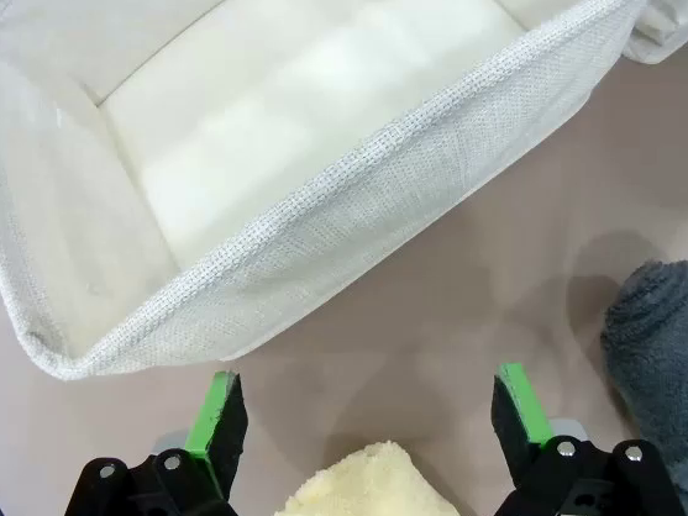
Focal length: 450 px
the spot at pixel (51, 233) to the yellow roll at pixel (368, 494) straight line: 18 cm
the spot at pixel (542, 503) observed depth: 7 cm
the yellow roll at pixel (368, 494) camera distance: 17 cm
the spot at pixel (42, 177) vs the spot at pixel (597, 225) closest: The spot at pixel (42, 177)
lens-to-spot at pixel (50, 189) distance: 18 cm
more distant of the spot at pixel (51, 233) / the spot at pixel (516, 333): The spot at pixel (516, 333)
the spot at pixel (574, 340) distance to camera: 22 cm
